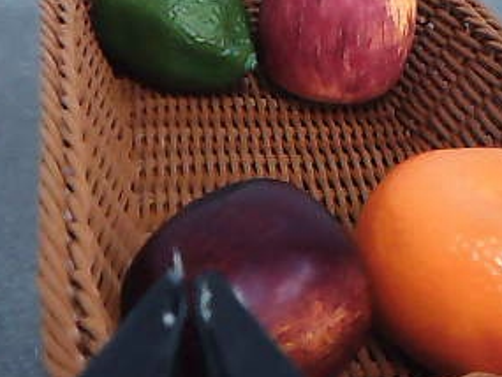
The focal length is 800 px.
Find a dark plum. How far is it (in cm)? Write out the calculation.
Position in the image: (256, 272)
Endpoints: (155, 232), (373, 308)
Apparent size = √((373 - 155)² + (308 - 232)²) = 231 px
Real size ≈ 6.2 cm
Distance from the camera = focal length · real size / apparent size = 800 · 6.2 / 231 = 21.5 cm
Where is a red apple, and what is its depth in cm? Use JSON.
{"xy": [339, 23], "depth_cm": 33.8}
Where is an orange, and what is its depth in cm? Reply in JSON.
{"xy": [492, 258], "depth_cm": 21.6}
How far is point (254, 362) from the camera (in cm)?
9.6
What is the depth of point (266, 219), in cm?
21.4
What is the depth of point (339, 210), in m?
0.315
